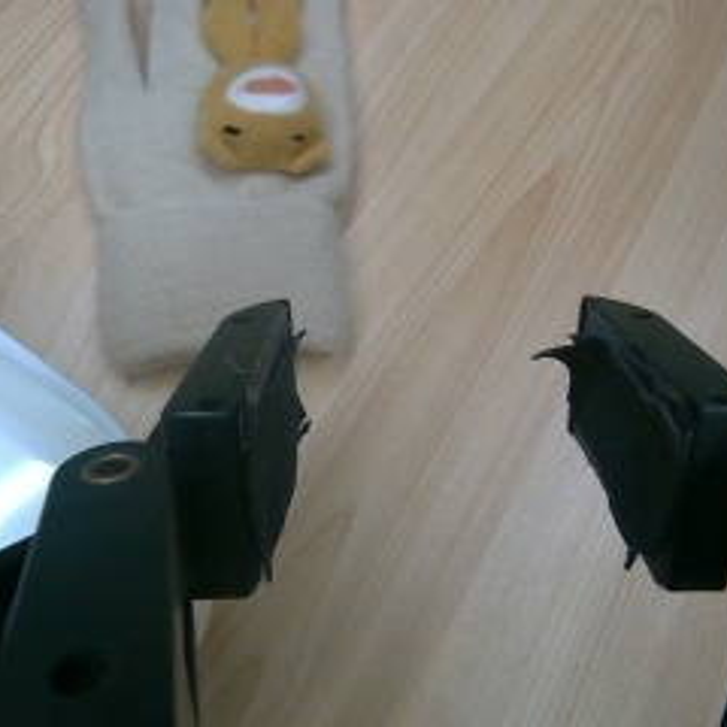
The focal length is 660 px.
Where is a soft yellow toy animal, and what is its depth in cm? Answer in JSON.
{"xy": [262, 134], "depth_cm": 21.2}
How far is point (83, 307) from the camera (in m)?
0.209
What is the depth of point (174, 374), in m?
0.204
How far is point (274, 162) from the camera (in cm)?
21.7
